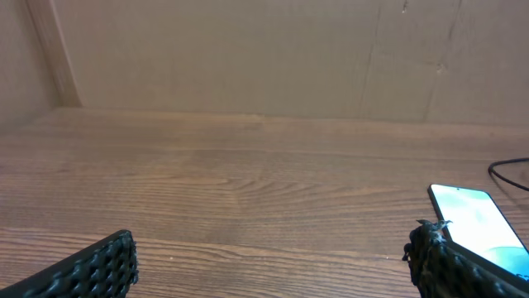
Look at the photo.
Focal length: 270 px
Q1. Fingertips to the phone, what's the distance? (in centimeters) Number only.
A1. 34.0

